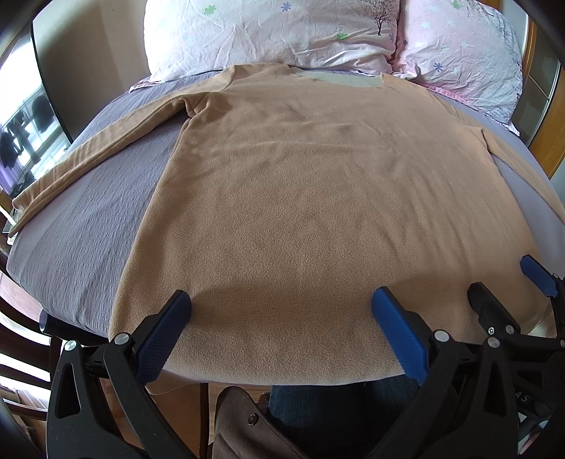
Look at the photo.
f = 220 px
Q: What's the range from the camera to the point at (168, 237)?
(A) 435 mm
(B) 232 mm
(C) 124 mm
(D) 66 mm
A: C
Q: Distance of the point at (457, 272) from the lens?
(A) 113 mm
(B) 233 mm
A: A
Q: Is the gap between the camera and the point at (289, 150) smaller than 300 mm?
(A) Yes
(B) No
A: A
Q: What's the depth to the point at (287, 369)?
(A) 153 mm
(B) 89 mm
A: B
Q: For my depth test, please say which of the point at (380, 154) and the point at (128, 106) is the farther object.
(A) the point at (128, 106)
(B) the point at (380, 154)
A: A
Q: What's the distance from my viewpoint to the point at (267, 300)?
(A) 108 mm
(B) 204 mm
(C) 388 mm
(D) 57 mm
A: A
